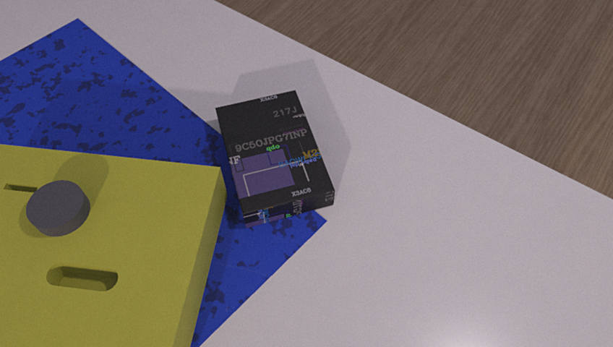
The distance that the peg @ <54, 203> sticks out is 1.1 centimetres.
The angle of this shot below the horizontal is 57 deg.
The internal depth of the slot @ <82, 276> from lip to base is 1.7 centimetres.
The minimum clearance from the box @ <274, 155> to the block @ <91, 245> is 0.7 centimetres.
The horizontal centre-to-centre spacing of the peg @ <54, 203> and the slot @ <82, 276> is 4.7 centimetres.
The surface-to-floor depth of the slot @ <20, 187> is 0.8 centimetres.
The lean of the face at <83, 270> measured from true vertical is 1 deg.
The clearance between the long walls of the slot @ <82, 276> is 1.4 centimetres.
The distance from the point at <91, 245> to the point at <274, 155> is 13.0 centimetres.
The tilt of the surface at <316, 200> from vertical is 0 deg.
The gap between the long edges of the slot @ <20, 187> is 0.5 centimetres.
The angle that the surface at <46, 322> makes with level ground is 0 deg.
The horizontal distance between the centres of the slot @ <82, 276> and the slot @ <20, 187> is 8.0 centimetres.
